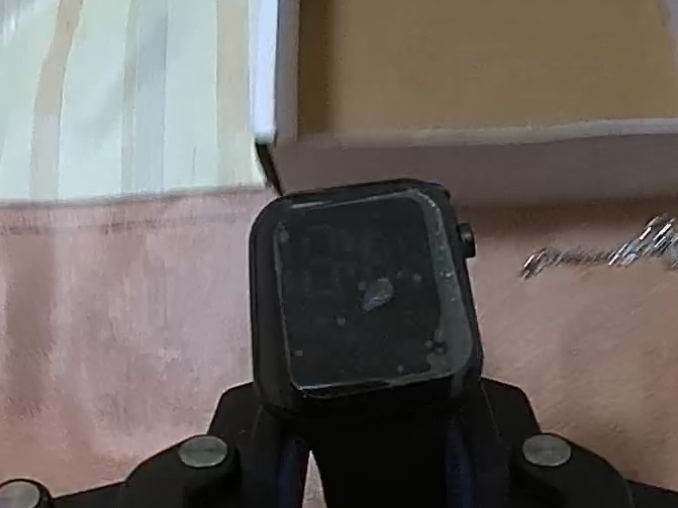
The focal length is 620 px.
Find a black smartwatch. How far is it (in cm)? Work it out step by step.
Pixel: (366, 348)
Edges: (257, 385), (480, 369)
Apparent span = sqrt((480 - 257)^2 + (385 - 369)^2) = 224 px
Physical span ≈ 3.1 cm
Distance from the camera = focal length * physical span / apparent span = 620 * 3.1 / 224 = 8.6 cm
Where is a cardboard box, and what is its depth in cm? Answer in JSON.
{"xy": [495, 24], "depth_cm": 25.5}
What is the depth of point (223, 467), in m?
0.08
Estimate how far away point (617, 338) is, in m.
0.21
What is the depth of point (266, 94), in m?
0.17
